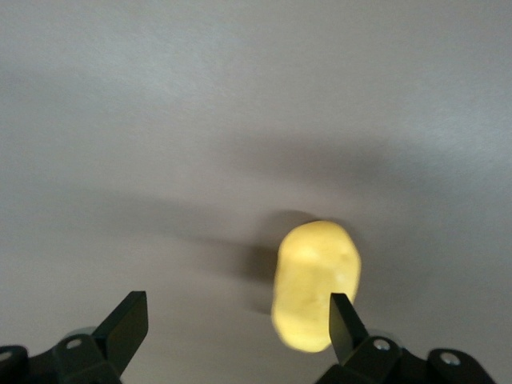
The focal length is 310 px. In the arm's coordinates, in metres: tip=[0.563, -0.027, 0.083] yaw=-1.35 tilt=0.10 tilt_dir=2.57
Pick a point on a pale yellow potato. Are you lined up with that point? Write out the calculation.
Pale yellow potato: pixel (318, 262)
Where the gripper would land: (250, 265)
Gap right in the picture: about 0.046 m
Gap up in the picture: about 0.016 m
Picture right, in the arm's axes = (cos(yaw), sin(yaw)) = (cos(-1.35), sin(-1.35)) = (0.219, -0.976)
Picture up, in the arm's axes = (-sin(yaw), cos(yaw)) = (0.976, 0.219)
Move = gap right * picture right + gap up * picture up = 0.046 * (0.219, -0.976) + 0.016 * (0.976, 0.219) = (0.026, -0.041) m
New position = tip + move = (0.563, -0.027) + (0.026, -0.041) = (0.589, -0.068) m
Distance to move = sqrt(0.026^2 + (-0.041)^2) = 0.049 m
Lined up (within 0.02 m)? 0.049 >= 0.02, so no
